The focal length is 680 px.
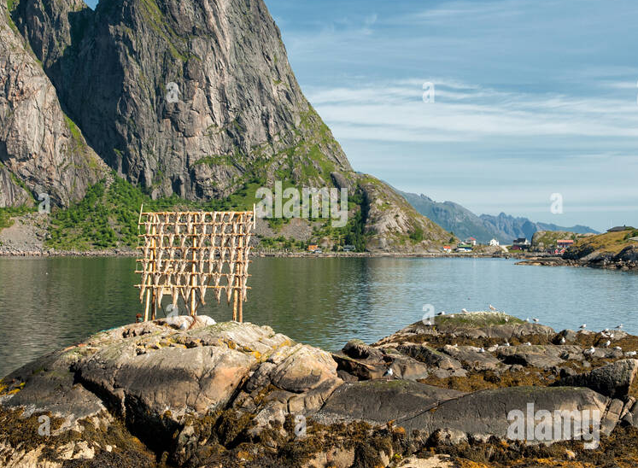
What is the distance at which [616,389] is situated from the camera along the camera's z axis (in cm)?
2877

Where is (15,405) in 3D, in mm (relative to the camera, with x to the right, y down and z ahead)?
(-12903, 7301, 28656)

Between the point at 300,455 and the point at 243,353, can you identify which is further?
the point at 243,353

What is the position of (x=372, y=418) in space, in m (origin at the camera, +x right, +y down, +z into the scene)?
(2.11, 7.28, 26.95)

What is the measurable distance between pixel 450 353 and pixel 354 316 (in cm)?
3412

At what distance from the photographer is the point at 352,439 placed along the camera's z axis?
25.8 metres

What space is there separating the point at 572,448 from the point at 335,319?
4631 centimetres

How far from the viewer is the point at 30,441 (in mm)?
26555

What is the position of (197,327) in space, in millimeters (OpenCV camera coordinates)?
(-6024, 4659, 33692)

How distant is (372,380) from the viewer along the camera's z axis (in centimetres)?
2927

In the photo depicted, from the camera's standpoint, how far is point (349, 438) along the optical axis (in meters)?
25.8

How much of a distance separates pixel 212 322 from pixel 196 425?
836cm

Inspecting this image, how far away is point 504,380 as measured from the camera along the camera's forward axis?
114 feet

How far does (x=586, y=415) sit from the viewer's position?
26985 millimetres

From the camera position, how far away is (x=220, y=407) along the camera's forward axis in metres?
28.2

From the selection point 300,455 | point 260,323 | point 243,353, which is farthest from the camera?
point 260,323

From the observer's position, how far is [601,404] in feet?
91.5

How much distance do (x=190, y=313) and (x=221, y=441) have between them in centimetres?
1421

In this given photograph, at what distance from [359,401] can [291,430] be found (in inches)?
119

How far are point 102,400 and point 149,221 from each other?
15448 mm

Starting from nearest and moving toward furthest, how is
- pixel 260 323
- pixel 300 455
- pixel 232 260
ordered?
pixel 300 455 → pixel 232 260 → pixel 260 323

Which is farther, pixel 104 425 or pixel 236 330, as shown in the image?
pixel 236 330

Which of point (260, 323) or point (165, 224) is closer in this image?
point (165, 224)
